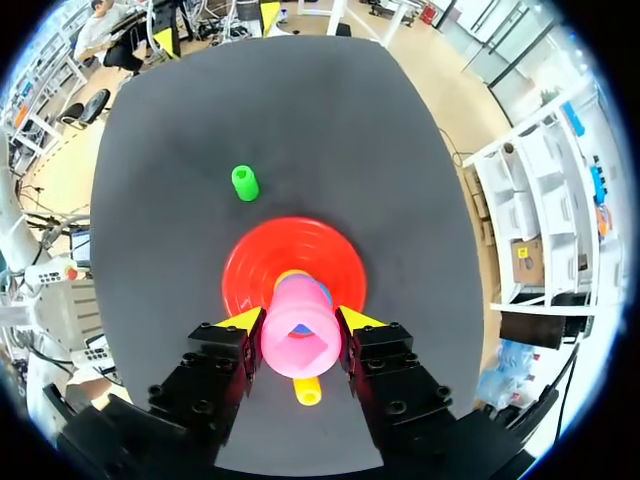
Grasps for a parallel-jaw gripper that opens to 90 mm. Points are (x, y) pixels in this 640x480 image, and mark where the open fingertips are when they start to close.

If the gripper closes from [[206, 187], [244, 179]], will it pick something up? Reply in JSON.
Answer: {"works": false, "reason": "finger_hits_object"}

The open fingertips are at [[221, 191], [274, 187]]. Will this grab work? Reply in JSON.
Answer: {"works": true}

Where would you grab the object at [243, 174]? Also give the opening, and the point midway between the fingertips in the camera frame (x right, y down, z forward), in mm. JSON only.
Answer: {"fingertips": [[229, 195], [264, 179]], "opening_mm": 46, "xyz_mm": [-73, -56, 242]}

